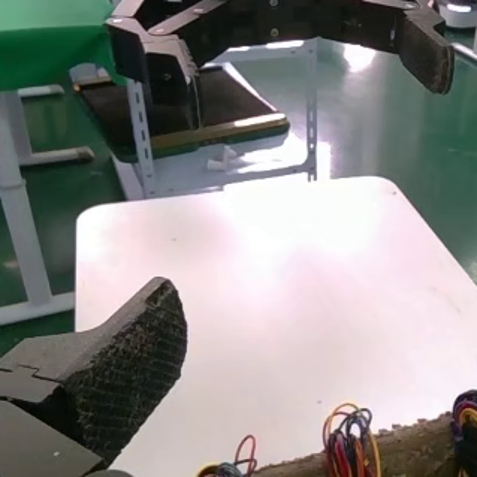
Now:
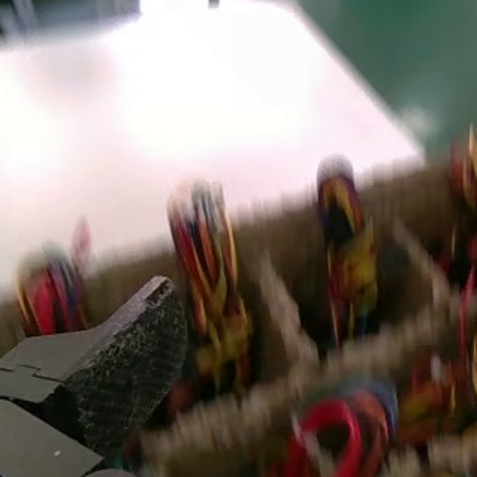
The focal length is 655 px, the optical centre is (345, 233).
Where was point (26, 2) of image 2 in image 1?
[148, 162]
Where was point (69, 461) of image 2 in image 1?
on the gripper
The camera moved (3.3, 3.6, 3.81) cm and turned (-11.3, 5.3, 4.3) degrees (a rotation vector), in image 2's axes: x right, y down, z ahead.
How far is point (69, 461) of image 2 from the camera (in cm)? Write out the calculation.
Same point in image 1: it moves with the camera, so can't triangulate
Depth ≈ 8.2 cm
